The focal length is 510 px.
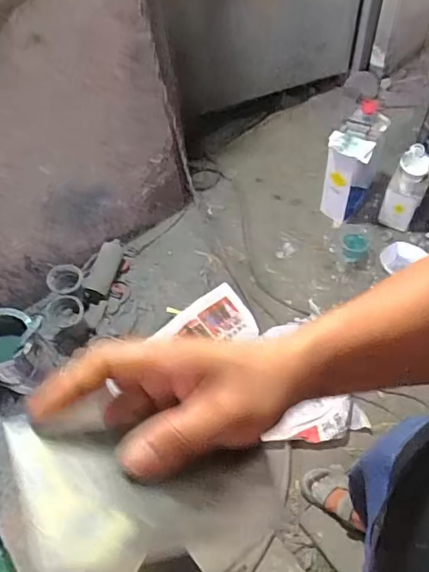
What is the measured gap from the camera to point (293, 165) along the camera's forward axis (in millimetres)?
1898

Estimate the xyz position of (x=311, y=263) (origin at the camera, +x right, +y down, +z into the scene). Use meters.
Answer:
(0.322, -0.071, 1.680)

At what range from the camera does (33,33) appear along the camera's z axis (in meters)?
1.075

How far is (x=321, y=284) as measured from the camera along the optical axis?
1627 mm

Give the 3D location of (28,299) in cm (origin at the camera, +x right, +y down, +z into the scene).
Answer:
(-54.0, 4.9, 158.0)

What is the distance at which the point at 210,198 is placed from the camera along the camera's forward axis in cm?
179.8

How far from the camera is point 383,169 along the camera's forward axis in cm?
180.1

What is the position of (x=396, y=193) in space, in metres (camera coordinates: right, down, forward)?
(0.564, -0.281, 1.574)

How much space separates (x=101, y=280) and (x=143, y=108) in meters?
0.507

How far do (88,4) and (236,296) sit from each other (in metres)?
0.794

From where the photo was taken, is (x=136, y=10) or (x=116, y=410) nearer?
(x=116, y=410)

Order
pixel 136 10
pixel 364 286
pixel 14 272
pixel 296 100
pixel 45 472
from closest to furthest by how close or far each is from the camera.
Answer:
pixel 45 472 < pixel 136 10 < pixel 14 272 < pixel 364 286 < pixel 296 100

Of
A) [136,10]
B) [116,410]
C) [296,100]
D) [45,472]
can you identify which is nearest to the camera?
[45,472]

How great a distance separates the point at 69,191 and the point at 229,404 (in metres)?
1.259

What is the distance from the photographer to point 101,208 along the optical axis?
1.541 m

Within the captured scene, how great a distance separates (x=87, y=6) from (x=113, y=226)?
639 mm

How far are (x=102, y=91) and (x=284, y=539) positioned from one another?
117.2cm

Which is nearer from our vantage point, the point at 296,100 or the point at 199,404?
the point at 199,404

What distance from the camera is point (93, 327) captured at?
1.549 m

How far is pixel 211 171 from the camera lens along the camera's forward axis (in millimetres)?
1910

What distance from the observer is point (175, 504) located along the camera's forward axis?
0.254 metres

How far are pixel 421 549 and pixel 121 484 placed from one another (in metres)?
0.216
